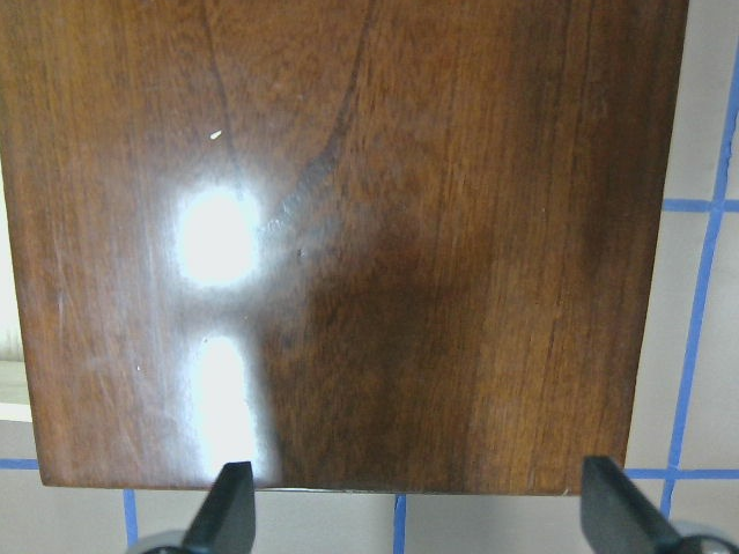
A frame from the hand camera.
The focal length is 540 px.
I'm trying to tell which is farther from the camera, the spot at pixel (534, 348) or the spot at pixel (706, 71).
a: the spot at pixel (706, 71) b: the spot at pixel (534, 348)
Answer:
a
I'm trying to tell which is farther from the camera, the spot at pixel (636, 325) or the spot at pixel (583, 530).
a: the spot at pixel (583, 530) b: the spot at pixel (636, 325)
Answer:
b
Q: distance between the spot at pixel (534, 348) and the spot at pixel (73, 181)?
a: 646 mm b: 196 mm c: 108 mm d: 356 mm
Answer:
b
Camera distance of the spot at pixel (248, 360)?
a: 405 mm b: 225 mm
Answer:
b
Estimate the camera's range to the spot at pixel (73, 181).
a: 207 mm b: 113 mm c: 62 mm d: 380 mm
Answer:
a
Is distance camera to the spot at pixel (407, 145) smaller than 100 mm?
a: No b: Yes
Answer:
a
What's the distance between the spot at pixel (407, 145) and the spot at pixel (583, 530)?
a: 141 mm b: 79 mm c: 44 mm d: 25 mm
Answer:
a
